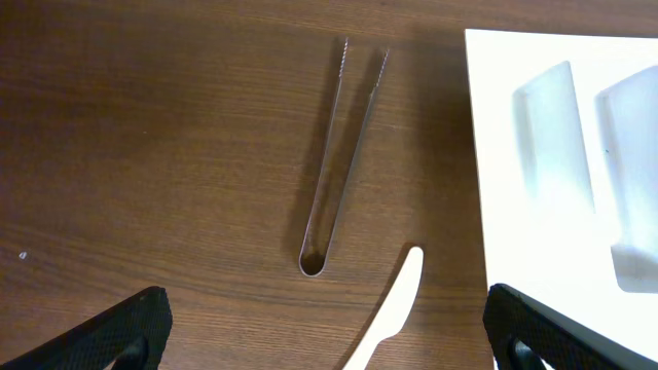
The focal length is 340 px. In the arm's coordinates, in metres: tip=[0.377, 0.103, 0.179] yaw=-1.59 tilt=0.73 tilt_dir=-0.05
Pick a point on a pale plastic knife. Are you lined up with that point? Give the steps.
Pale plastic knife: pixel (389, 320)
Spot straight below the gripper: (323, 288)
Offset right in the picture ≈ 0.053 m
Offset up in the picture ≈ -0.025 m
Picture right, in the arm's axes = (cos(yaw), sin(yaw)) = (cos(-1.59), sin(-1.59)) = (-0.019, -1.000)
Picture up, in the arm's axes = (-sin(yaw), cos(yaw)) = (1.000, -0.019)
Move = offset right × picture right + offset up × picture up = 0.053 × (-0.019, -1.000) + (-0.025) × (1.000, -0.019) = (-0.026, -0.053) m
New position = tip + move = (0.377, 0.103) + (-0.026, -0.053) = (0.351, 0.050) m
Length of the move = √((-0.026)² + (-0.053)²) = 0.059 m
Lined up (within 0.02 m)? 0.059 ≥ 0.02, so no
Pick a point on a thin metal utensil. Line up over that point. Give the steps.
Thin metal utensil: pixel (312, 258)
Spot straight below the gripper: (323, 288)
Offset right in the picture ≈ -0.010 m
Offset up in the picture ≈ 0.025 m
Picture right, in the arm's axes = (cos(yaw), sin(yaw)) = (cos(-1.59), sin(-1.59)) = (-0.019, -1.000)
Picture up, in the arm's axes = (-sin(yaw), cos(yaw)) = (1.000, -0.019)
Move = offset right × picture right + offset up × picture up = -0.010 × (-0.019, -1.000) + 0.025 × (1.000, -0.019) = (0.025, 0.010) m
New position = tip + move = (0.377, 0.103) + (0.025, 0.010) = (0.402, 0.113) m
Length of the move = √(0.025² + 0.010²) = 0.027 m
Lined up to begin with (within 0.02 m)? 0.027 ≥ 0.02, so no
